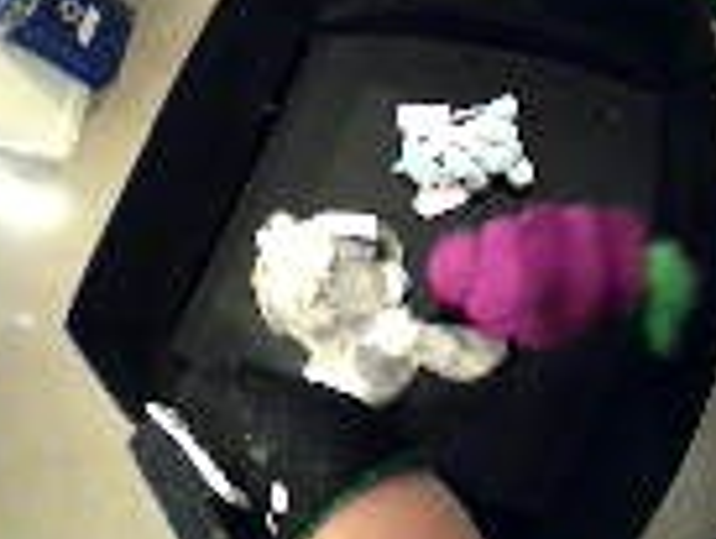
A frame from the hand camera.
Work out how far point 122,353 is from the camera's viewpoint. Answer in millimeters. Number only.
305
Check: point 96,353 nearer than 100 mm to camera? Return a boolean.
false
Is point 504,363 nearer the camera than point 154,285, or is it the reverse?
point 504,363
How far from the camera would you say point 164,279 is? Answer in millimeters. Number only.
351
